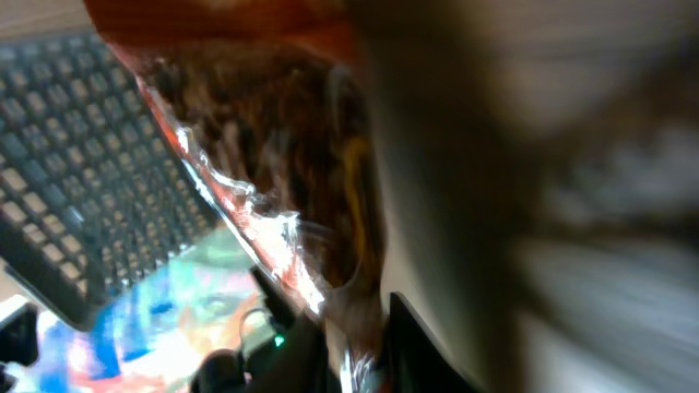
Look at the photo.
- I'd like the distance from the camera to the point at column 117, row 120. Give it in centimeters.
- Approximately 46.9 cm
- What's the distance from my viewpoint to the point at column 191, row 231, in centimeters?
- Approximately 59.3 cm
- Which is farther from the spot the photo was taken from, the point at column 177, row 302 or the point at column 49, row 293?
- The point at column 177, row 302
- How far is the point at column 177, row 206 from where the picture was taken, in centimeters?
- Approximately 56.3 cm
- How far back from the lens is the point at column 151, row 362, in centimeters?
- Approximately 101.0 cm
- How far would I have to move to get from the point at column 134, row 342 to the point at column 177, row 302 in a straight line, in centimeters?
- Approximately 14.8 cm
- distance from camera to the point at column 134, row 342, in centimeters?
- Approximately 98.7 cm
- How far does the point at column 117, row 120 sit from the point at column 177, row 206, in centimeters?
- Approximately 15.5 cm
